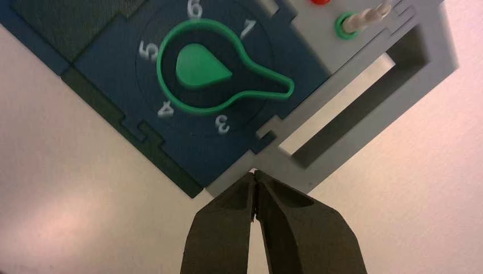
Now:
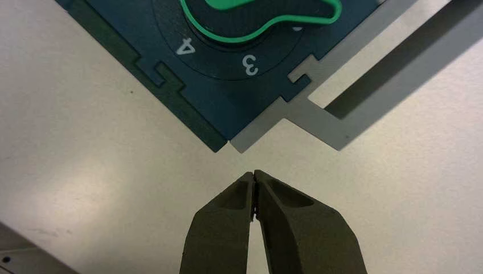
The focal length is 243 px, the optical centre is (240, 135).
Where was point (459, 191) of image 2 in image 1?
[425, 221]
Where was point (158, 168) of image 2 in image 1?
[141, 203]
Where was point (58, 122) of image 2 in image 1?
[46, 161]
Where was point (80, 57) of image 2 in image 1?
[69, 102]
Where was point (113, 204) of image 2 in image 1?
[97, 238]
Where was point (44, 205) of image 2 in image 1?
[27, 241]
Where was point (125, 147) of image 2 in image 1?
[110, 184]
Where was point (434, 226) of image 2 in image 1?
[405, 255]
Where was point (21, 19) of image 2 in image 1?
[16, 68]
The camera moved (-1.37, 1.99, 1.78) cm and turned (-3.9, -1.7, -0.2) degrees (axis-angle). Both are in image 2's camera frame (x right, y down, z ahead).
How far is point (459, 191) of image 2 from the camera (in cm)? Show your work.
In image 1: (425, 221)
Lens distortion: small
Corrected for the turn = (425, 221) rotated by (3.9, 1.7, 0.2) degrees = (432, 205)
Disparity in x = 432 - 459 = -27 px
Pixels from centre = 432 - 240 = 192 px
Depth = (focal length × move right - pixels from centre × move ahead) / disparity = (243 × (-1.37) - 192 × 1.78) / (-27) = (-332.91 - 341.76) / (-27) = -674.67 / (-27) = 25.0 cm
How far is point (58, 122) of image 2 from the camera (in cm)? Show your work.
In image 1: (46, 161)
Lens distortion: small
Corrected for the turn = (46, 161) rotated by (3.9, 1.7, 0.2) degrees = (58, 143)
Disparity in y = 143 - 122 = 21 px
Pixels from centre = 143 - 135 = 8 px
Depth = (focal length × move down - pixels from centre × move ahead) / disparity = (243 × 1.99 - 8 × 1.78) / 21 = (483.57 - 14.24) / 21 = 469.33 / 21 = 22.3 cm
